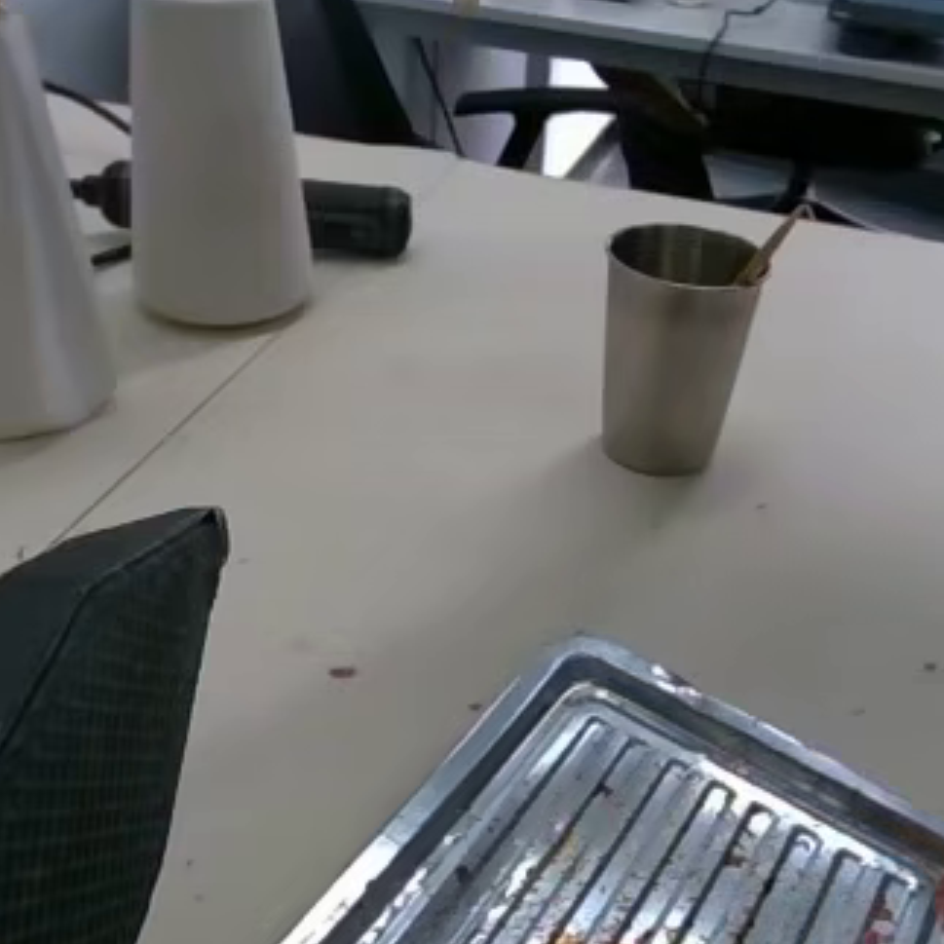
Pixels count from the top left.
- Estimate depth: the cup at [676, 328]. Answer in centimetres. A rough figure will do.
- About 41 cm from the camera.
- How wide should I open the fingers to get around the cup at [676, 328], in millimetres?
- Something like 51 mm.
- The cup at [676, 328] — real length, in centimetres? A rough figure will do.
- Around 10 cm, longest side.
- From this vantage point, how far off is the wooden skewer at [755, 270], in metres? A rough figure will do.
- About 0.42 m.
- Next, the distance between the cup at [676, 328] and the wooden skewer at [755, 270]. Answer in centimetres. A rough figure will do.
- Estimated: 4 cm.
